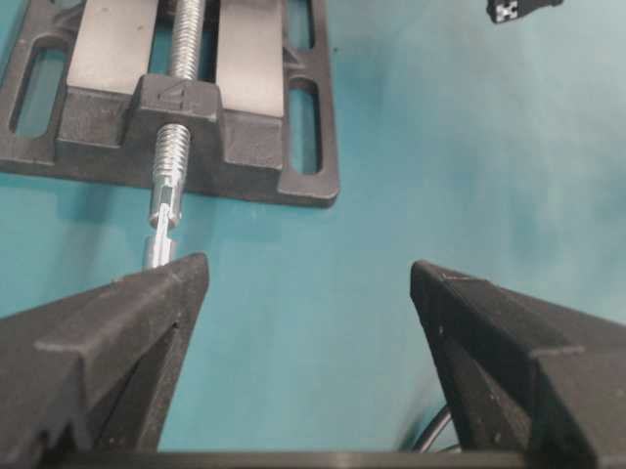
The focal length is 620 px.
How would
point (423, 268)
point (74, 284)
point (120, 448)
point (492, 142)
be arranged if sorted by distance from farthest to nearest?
point (492, 142) → point (74, 284) → point (423, 268) → point (120, 448)

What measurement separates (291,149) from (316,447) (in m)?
0.15

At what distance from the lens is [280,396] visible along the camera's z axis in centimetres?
26.0

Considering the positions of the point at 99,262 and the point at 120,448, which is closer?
the point at 120,448

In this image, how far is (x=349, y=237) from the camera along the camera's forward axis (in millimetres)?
312

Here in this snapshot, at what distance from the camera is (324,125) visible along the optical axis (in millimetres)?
339

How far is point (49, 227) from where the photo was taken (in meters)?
0.27

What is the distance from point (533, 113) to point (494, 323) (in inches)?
12.81

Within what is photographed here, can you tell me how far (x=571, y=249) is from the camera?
1.133 ft

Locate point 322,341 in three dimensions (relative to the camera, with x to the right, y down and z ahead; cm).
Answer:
(0.9, 4.9, 27.8)

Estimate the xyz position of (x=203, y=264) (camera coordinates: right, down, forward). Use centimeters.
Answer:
(-2.5, 0.9, 15.9)

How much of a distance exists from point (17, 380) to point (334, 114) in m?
0.28

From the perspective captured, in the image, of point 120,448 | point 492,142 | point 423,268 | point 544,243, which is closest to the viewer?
point 120,448

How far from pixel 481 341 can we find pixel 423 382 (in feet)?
0.56

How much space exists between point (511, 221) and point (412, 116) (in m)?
0.08

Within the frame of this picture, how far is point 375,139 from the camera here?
0.35 meters

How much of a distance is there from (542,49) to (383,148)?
177 millimetres

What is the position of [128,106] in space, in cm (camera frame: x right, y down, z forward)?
(-7.8, -5.6, 28.0)

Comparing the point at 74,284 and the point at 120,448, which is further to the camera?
the point at 74,284

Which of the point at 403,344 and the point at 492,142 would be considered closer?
the point at 403,344

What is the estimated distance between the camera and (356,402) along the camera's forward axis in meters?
0.27

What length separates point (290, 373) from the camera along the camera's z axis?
0.27 metres

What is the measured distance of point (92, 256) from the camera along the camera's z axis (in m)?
0.27
